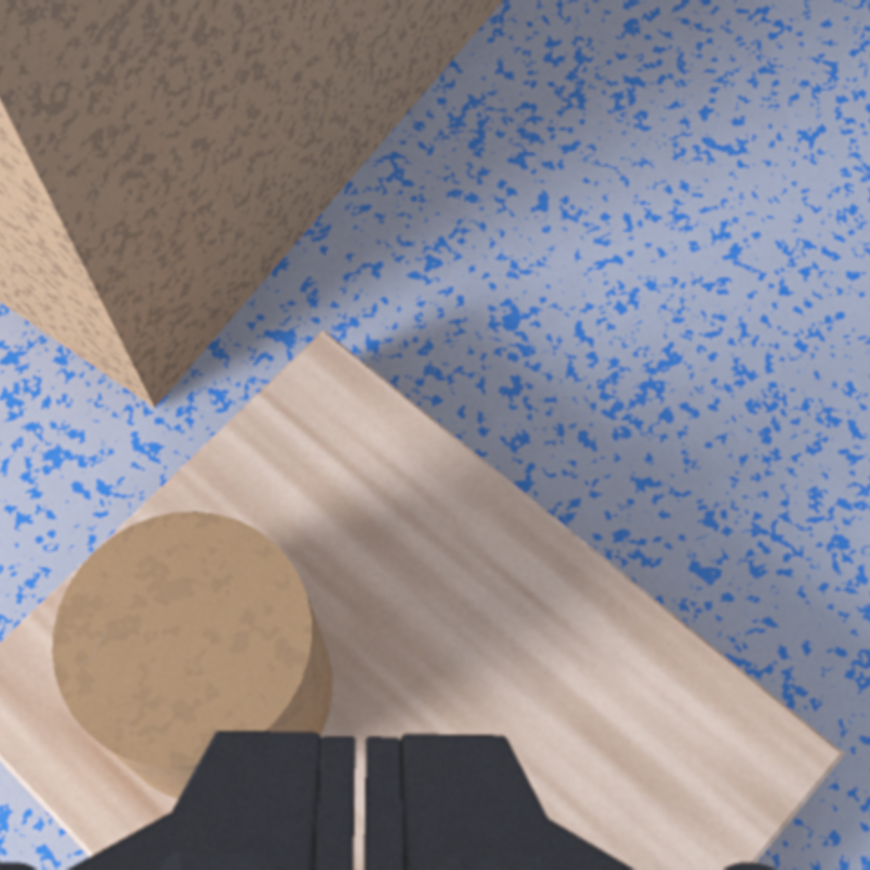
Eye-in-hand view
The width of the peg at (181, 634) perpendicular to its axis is 2.7 cm.
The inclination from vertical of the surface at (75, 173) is 0°.
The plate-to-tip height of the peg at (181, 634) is 2.2 cm.
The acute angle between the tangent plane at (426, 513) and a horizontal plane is 0°.
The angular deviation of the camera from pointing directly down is 24°.
